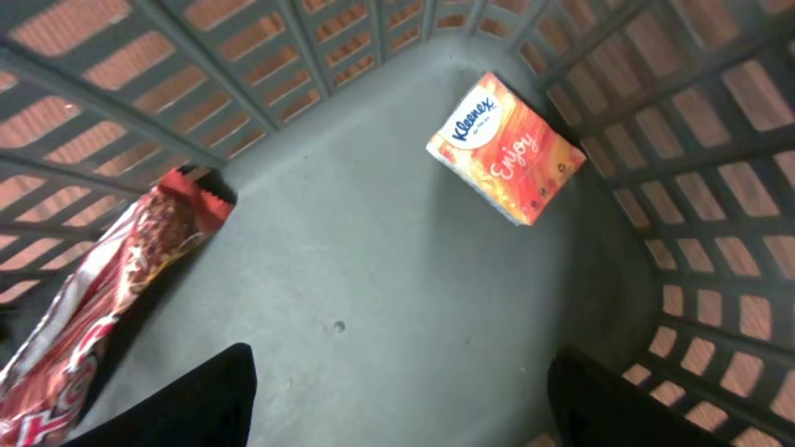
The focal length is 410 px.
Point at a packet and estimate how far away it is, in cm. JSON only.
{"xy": [495, 143], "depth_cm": 21.8}
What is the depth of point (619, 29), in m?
0.17
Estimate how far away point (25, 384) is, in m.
0.20
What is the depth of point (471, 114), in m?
0.22
